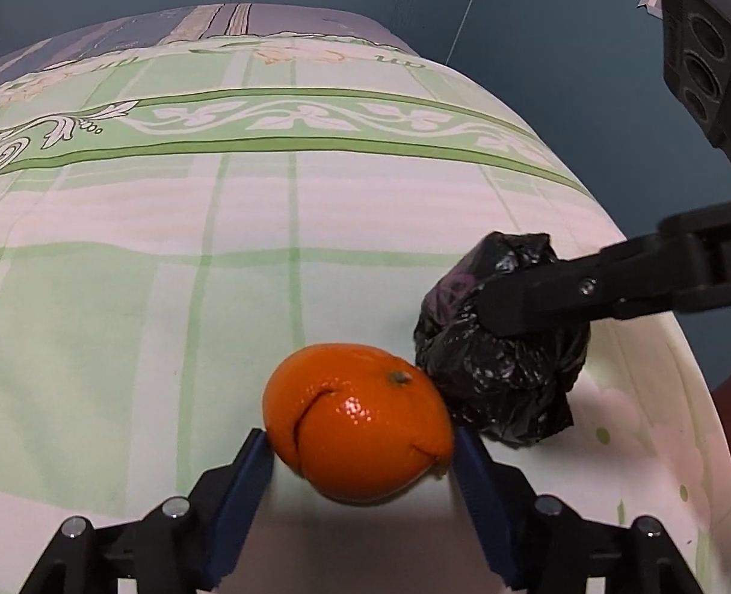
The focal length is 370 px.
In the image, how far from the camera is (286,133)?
9.26 inches

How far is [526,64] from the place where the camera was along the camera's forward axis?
859 mm

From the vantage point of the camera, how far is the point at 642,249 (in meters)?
0.073

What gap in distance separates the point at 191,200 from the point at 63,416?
128 millimetres

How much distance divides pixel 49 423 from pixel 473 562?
0.545ft

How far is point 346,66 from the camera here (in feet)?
1.096

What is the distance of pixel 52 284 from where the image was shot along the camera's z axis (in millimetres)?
131

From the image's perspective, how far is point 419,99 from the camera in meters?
0.302

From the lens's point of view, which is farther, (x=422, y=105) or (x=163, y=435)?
(x=422, y=105)

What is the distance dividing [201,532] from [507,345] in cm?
10.0

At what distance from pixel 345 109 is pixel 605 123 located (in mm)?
709

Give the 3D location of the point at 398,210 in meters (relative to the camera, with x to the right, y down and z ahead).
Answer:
(0.018, -0.048, 0.201)

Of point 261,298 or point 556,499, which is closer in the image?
point 556,499

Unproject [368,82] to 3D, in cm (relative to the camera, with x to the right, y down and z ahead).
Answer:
(0.3, -20.4, 30.9)

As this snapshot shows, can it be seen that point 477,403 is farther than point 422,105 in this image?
No

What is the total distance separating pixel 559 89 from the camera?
0.760 metres

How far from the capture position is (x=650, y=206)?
1.805ft

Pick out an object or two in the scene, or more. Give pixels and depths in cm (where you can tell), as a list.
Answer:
- dark blue floor [571, 53]
- orange [357, 422]: 9.4 cm
- bed [120, 306]: 13.4 cm
